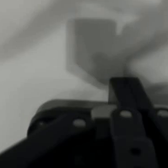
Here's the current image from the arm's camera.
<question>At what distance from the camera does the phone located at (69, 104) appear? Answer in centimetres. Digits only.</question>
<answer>19</answer>
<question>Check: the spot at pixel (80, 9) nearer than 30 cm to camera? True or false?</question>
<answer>true</answer>
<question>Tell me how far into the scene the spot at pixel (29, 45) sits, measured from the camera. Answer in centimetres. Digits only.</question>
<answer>18</answer>
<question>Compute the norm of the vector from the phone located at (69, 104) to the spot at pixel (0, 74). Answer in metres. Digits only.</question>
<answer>0.04</answer>
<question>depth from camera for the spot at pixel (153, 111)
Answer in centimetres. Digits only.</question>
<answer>13</answer>
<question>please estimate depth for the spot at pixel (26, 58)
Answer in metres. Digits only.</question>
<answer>0.18</answer>
